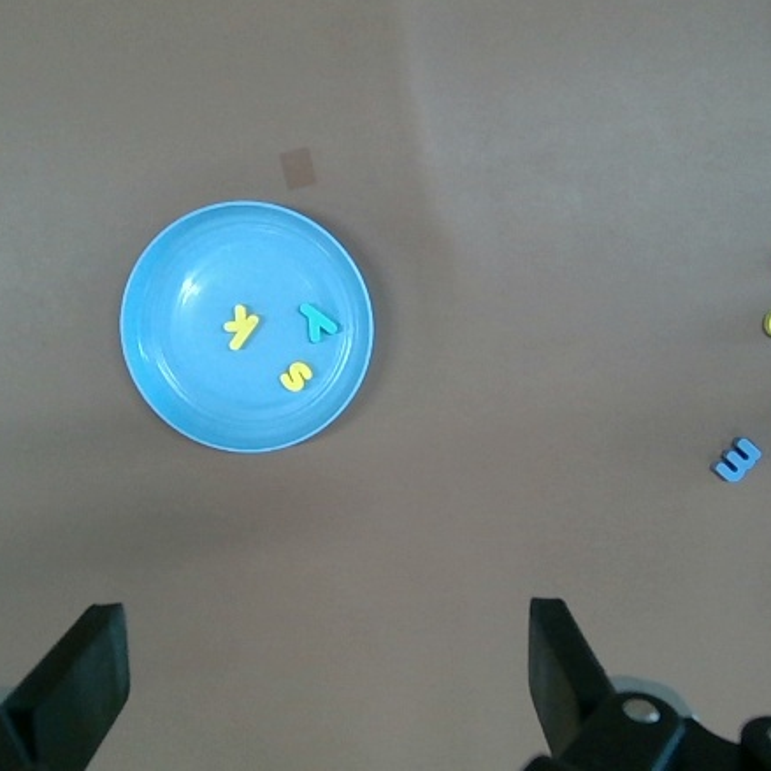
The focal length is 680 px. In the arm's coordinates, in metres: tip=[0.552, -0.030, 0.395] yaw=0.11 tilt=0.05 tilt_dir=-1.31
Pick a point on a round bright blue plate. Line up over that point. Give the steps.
Round bright blue plate: pixel (250, 327)
Where the gripper would land: (358, 371)
Error right in the picture ≈ -0.086 m
Error up in the picture ≈ 0.036 m
Picture right, in the arm's axes = (cos(yaw), sin(yaw)) = (cos(0.11), sin(0.11)) = (0.994, 0.110)
Picture up, in the arm's axes = (-sin(yaw), cos(yaw)) = (-0.110, 0.994)
Move = error right × picture right + error up × picture up = -0.086 × (0.994, 0.110) + 0.036 × (-0.110, 0.994) = (-0.089, 0.026) m
Target = tip + move = (0.552, -0.030) + (-0.089, 0.026) = (0.463, -0.004) m
Distance to move = √((-0.089)² + 0.026²) = 0.093 m
Lined up before the move (within 0.02 m)? 0.093 ≥ 0.02, so no
